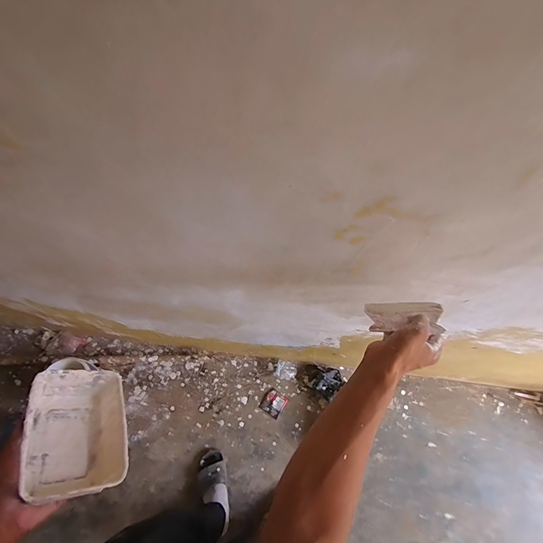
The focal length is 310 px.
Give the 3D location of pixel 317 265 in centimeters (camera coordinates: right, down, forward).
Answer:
(8.2, -1.1, 56.1)

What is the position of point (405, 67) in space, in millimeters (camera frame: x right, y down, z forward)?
(106, -161, 245)

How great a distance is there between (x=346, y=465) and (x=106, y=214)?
479mm

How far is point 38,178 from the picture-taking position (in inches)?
17.27

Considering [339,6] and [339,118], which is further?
[339,118]

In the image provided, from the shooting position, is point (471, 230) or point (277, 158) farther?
point (471, 230)

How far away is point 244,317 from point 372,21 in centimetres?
75.8

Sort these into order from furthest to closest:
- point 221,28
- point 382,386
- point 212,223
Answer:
point 212,223 → point 382,386 → point 221,28

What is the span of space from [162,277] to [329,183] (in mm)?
463

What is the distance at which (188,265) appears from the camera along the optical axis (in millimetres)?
626

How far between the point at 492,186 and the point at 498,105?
107 mm

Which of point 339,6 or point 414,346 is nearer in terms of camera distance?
point 339,6

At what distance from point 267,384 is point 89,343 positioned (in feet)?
2.568

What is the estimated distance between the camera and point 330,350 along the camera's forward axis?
3.741 feet

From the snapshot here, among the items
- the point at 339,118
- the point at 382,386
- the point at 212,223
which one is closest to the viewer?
the point at 339,118

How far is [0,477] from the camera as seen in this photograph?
1.245ft

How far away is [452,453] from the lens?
1.285 meters

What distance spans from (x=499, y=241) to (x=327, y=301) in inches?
13.98

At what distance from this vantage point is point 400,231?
442 millimetres

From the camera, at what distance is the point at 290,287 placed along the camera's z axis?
0.661m

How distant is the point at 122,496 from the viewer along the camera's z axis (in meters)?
1.141

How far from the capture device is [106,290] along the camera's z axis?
0.777 m

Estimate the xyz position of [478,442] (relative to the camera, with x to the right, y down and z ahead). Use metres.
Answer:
(0.818, 0.675, 1.233)
